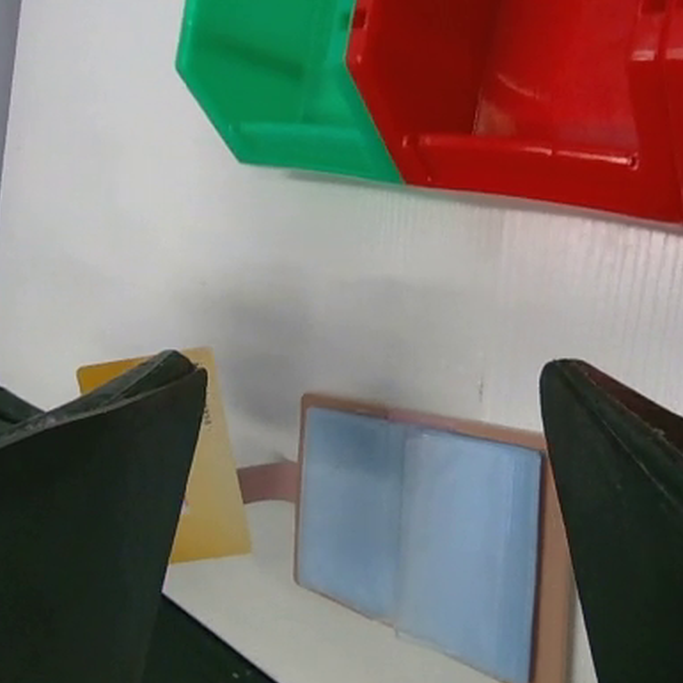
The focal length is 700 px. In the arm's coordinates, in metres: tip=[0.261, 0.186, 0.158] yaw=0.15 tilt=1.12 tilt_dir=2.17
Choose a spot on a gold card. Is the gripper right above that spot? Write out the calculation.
Gold card: pixel (213, 527)
Where the gripper would land: (640, 355)
Offset right in the image: about -0.131 m
Offset up in the image: about -0.069 m
Image right, in the arm's axes = (cos(yaw), sin(yaw)) = (cos(0.15), sin(0.15)) = (0.989, 0.149)
Image up, in the arm's axes = (-sin(yaw), cos(yaw)) = (-0.149, 0.989)
Move = offset right * image right + offset up * image up = -0.131 * (0.989, 0.149) + (-0.069) * (-0.149, 0.989) = (-0.119, -0.088) m
Target = tip + move = (0.261, 0.186) + (-0.119, -0.088) = (0.142, 0.098) m
Distance to move = sqrt((-0.119)^2 + (-0.088)^2) = 0.148 m
Lined up (within 0.02 m)? 0.148 >= 0.02, so no
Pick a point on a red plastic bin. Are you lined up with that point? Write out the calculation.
Red plastic bin: pixel (504, 61)
Where the gripper would land: (640, 355)
Offset right in the image: about -0.056 m
Offset up in the image: about 0.127 m
Image right, in the arm's axes = (cos(yaw), sin(yaw)) = (cos(0.15), sin(0.15)) = (0.989, 0.149)
Image up, in the arm's axes = (-sin(yaw), cos(yaw)) = (-0.149, 0.989)
Move = offset right * image right + offset up * image up = -0.056 * (0.989, 0.149) + 0.127 * (-0.149, 0.989) = (-0.074, 0.117) m
Target = tip + move = (0.261, 0.186) + (-0.074, 0.117) = (0.187, 0.303) m
Distance to move = sqrt((-0.074)^2 + 0.117^2) = 0.138 m
Lined up (within 0.02 m)? 0.138 >= 0.02, so no
